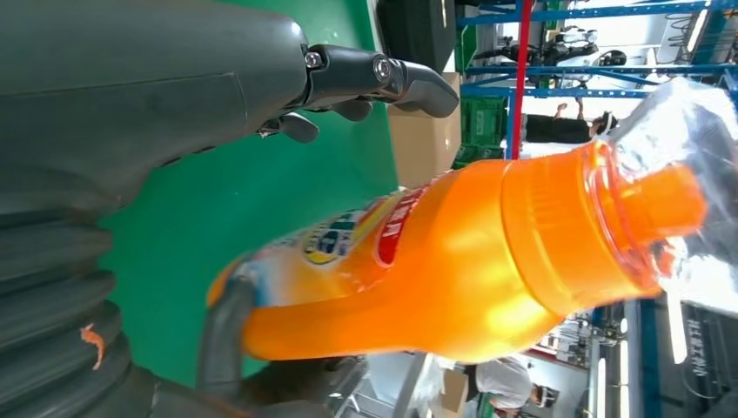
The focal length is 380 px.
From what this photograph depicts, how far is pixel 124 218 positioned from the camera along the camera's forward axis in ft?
1.148

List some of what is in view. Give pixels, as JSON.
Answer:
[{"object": "bottle", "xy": [452, 271]}]
